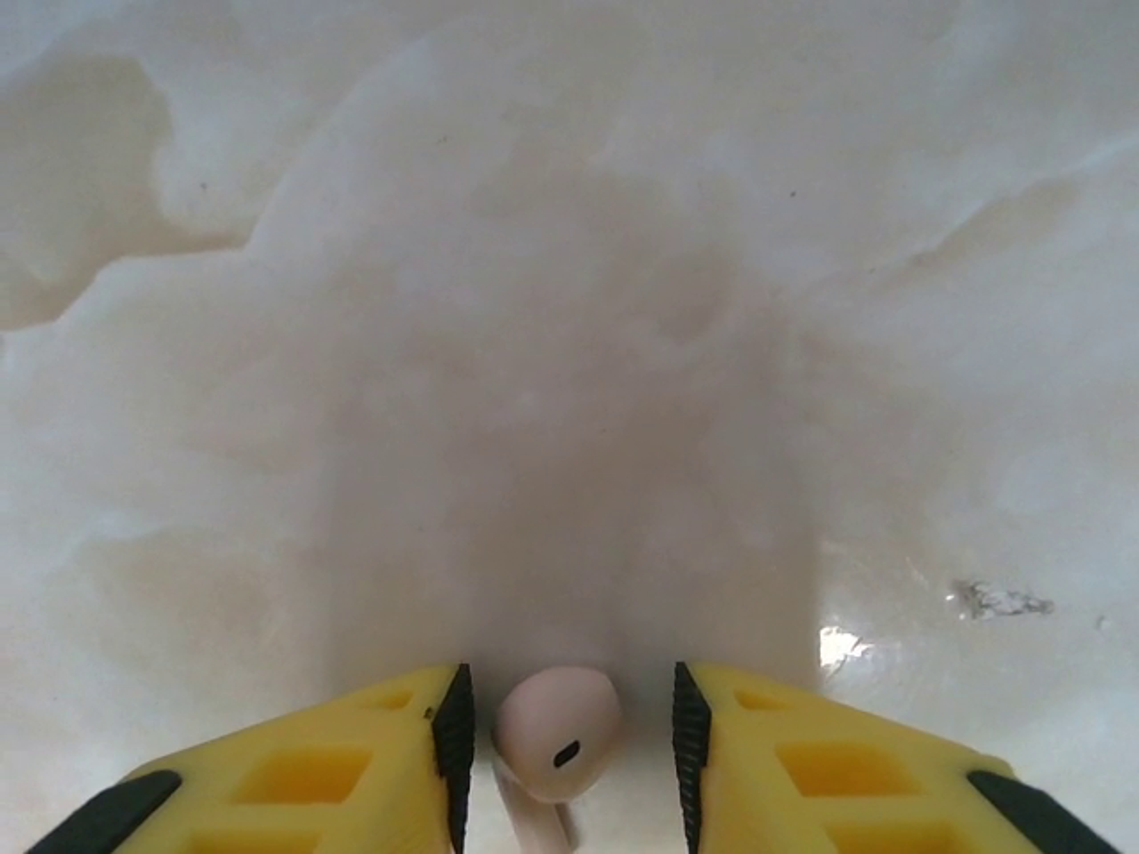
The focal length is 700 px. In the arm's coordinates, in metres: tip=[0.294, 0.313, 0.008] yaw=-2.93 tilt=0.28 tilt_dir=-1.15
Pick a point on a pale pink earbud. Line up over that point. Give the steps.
Pale pink earbud: pixel (557, 721)
Spot straight below the gripper: (574, 698)
Error right in the image ≈ -0.002 m
Error up in the image ≈ 0.000 m
Image right, in the arm's axes = (cos(yaw), sin(yaw)) = (cos(-2.93), sin(-2.93)) = (-0.978, -0.210)
Image up, in the arm's axes = (-sin(yaw), cos(yaw)) = (0.210, -0.978)
Move = error right × image right + error up × image up = -0.002 × (-0.978, -0.210) + 0.000 × (0.210, -0.978) = (0.002, 0.000) m
New position = tip + move = (0.294, 0.313) + (0.002, 0.000) = (0.296, 0.313) m
Distance to move = √(0.002² + 0.000²) = 0.002 m
Lined up before the move (within 0.02 m)? 0.002 < 0.02, so yes
